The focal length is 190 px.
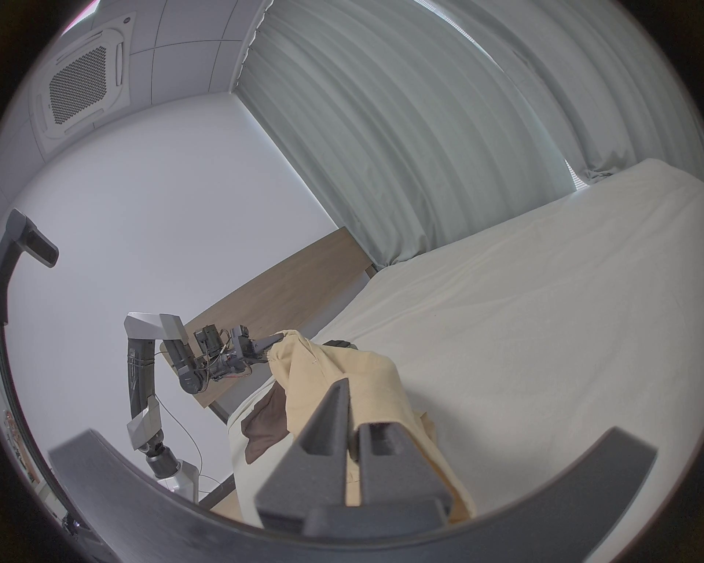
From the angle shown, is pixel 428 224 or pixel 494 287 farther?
pixel 428 224

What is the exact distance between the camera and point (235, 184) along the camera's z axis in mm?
1165

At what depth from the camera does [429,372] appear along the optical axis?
373 millimetres

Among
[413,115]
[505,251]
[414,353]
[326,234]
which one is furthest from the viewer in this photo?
[326,234]

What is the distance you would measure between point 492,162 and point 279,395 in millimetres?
1364

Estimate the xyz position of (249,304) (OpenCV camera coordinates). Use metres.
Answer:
(-0.575, 0.127, 0.980)

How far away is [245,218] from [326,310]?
2.777 feet

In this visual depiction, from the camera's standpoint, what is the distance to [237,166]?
3.932ft

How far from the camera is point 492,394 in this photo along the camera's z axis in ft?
0.776

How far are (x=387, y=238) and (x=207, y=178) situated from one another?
139.7 cm

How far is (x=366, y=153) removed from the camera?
109.8 centimetres

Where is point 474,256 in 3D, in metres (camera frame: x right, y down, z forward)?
(0.512, -0.105, 0.705)

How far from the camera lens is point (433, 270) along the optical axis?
88.4 cm

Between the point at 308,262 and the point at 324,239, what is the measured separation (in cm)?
24.2

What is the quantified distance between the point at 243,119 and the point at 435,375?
2.325 meters

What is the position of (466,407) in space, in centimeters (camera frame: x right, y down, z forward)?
(18.9, 20.8, 24.9)

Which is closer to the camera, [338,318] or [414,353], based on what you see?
[414,353]

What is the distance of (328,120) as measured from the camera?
3.517 feet

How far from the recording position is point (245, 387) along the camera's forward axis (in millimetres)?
850

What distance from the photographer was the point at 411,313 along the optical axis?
654 millimetres

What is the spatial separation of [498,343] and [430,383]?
16.1 cm

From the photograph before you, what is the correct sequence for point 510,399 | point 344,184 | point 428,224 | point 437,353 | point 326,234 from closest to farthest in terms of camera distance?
point 510,399 → point 437,353 → point 428,224 → point 344,184 → point 326,234
